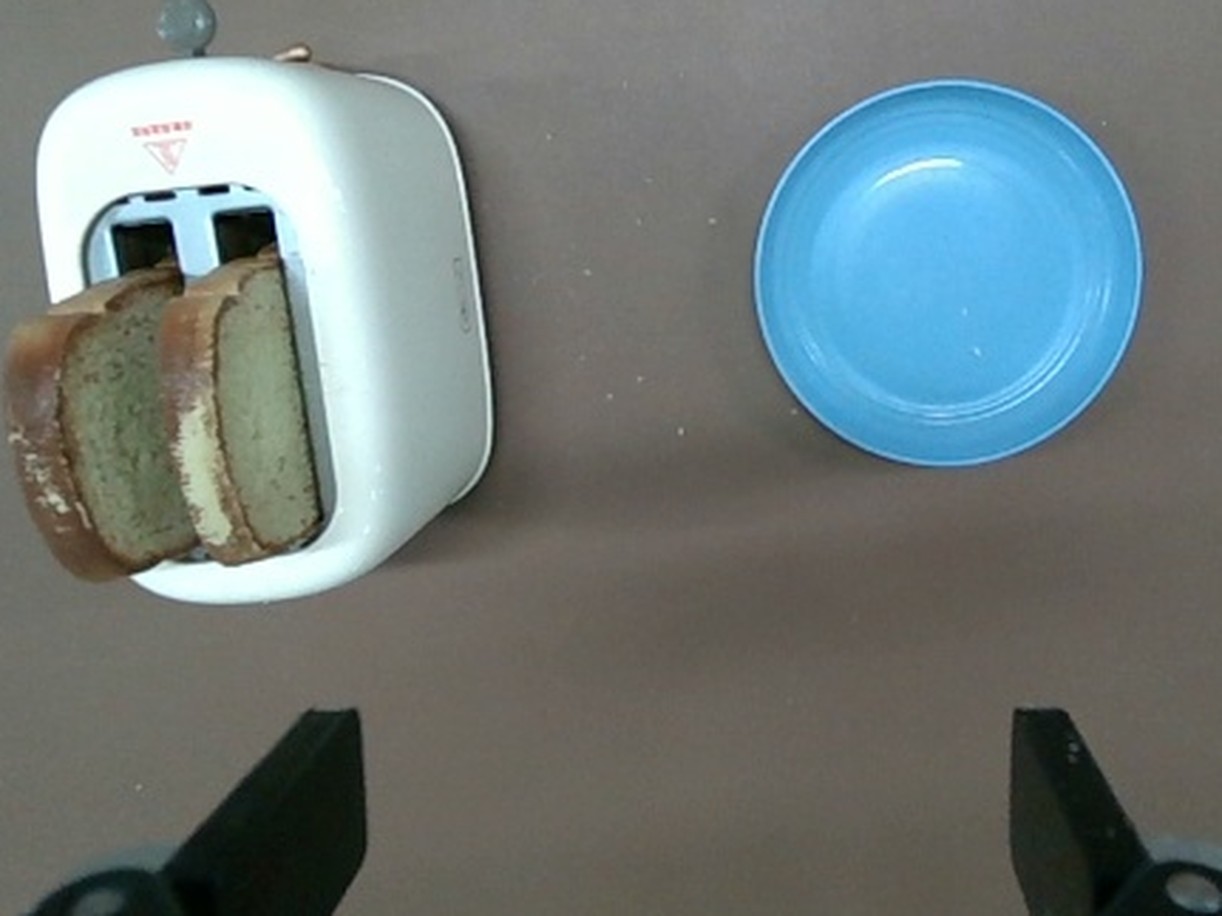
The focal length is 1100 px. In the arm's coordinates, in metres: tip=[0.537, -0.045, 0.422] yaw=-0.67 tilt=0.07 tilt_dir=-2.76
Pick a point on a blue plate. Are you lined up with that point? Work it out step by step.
Blue plate: at (951, 248)
Where the gripper would land: (769, 316)
Error right in the picture ≈ 0.096 m
Error up in the picture ≈ 0.032 m
Picture right, in the arm's axes = (cos(yaw), sin(yaw)) = (cos(-0.67), sin(-0.67)) = (0.784, -0.621)
Picture up, in the arm's axes = (-sin(yaw), cos(yaw)) = (0.621, 0.784)
Move = error right × picture right + error up × picture up = 0.096 × (0.784, -0.621) + 0.032 × (0.621, 0.784) = (0.095, -0.035) m
Goal = tip + move = (0.537, -0.045) + (0.095, -0.035) = (0.632, -0.080) m
Length of the move = √(0.095² + (-0.035)²) = 0.101 m
Lined up (within 0.02 m)? 0.101 ≥ 0.02, so no
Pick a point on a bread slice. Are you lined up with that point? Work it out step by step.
Bread slice: at (80, 375)
Where the gripper would land: (769, 316)
Error right in the picture ≈ -0.230 m
Error up in the picture ≈ 0.015 m (measured parallel to the ground, though from here the point appears below the landing spot)
Picture right, in the arm's axes = (cos(yaw), sin(yaw)) = (cos(-0.67), sin(-0.67)) = (0.784, -0.621)
Picture up, in the arm's axes = (-sin(yaw), cos(yaw)) = (0.621, 0.784)
Move = error right × picture right + error up × picture up = -0.230 × (0.784, -0.621) + 0.015 × (0.621, 0.784) = (-0.171, 0.155) m
Goal = tip + move = (0.537, -0.045) + (-0.171, 0.155) = (0.366, 0.110) m
Length of the move = √((-0.171)² + 0.155²) = 0.231 m
Lined up (within 0.02 m)? 0.231 ≥ 0.02, so no
